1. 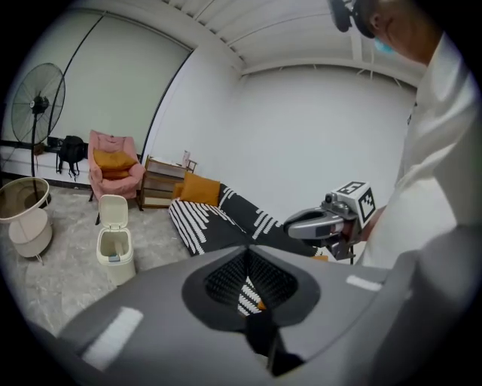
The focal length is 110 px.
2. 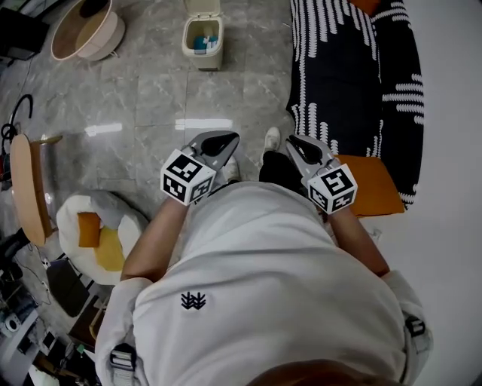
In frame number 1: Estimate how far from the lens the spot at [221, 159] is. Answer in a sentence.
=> Looking through the camera, the spot at [221, 159] is about 1.76m away.
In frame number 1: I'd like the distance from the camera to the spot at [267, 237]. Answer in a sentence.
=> The spot at [267, 237] is at a depth of 1.08m.
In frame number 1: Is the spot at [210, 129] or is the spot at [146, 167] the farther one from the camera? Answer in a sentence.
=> Looking at the spot at [210, 129] and the spot at [146, 167], the one further back is the spot at [210, 129].
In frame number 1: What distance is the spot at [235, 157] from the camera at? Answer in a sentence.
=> The depth at the spot at [235, 157] is 1.58m.
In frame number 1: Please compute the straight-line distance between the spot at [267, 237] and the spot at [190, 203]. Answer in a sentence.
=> The segment joining the spot at [267, 237] and the spot at [190, 203] has a length of 0.95m.
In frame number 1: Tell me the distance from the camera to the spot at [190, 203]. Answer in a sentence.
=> Along the camera's viewing axis, the spot at [190, 203] is 1.27m out.
